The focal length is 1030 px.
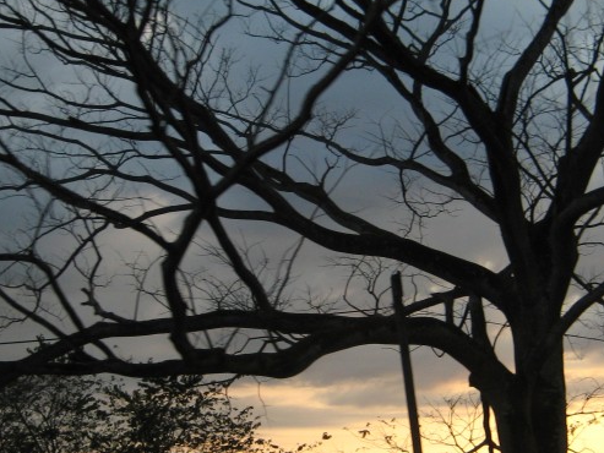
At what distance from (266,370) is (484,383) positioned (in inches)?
142

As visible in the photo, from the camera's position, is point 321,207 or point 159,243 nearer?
point 159,243

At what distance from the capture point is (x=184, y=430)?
68.7ft

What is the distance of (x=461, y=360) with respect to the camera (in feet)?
46.9

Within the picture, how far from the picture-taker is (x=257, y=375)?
12.1 meters

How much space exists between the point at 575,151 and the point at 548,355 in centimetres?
344

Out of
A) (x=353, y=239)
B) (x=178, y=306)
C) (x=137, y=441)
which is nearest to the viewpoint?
(x=178, y=306)

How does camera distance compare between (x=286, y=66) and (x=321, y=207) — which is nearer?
(x=286, y=66)

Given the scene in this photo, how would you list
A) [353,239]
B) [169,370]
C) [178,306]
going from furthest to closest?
[353,239], [169,370], [178,306]

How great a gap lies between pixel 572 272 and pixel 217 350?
603 cm

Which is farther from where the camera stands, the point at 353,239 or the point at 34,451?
the point at 34,451

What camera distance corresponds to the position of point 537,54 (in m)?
15.5

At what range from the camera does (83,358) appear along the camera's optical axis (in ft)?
40.5

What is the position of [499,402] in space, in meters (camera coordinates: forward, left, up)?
(13.89, -2.71, -2.42)

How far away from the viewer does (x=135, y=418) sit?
20.7 meters

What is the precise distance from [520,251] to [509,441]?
2.72 m

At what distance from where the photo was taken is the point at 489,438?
14.9 m

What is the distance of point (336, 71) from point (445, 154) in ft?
23.9

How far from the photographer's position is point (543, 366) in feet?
45.4

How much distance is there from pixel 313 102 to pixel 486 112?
20.2ft

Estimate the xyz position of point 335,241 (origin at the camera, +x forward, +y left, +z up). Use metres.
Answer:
(14.57, -0.47, -0.22)

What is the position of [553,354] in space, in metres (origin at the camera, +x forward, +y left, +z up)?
(14.06, -3.49, -1.78)

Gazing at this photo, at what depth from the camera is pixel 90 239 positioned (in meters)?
13.1
